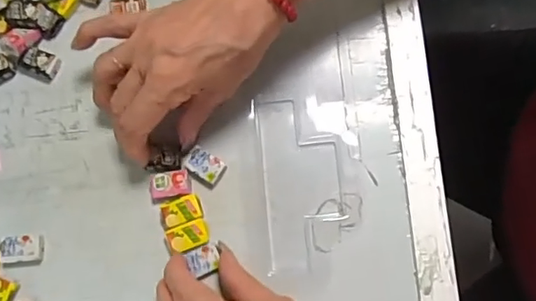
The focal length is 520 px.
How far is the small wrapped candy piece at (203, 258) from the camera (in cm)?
33.9
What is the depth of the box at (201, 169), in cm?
35.2
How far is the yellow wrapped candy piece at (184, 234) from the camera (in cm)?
34.4
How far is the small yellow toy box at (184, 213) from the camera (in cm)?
34.6
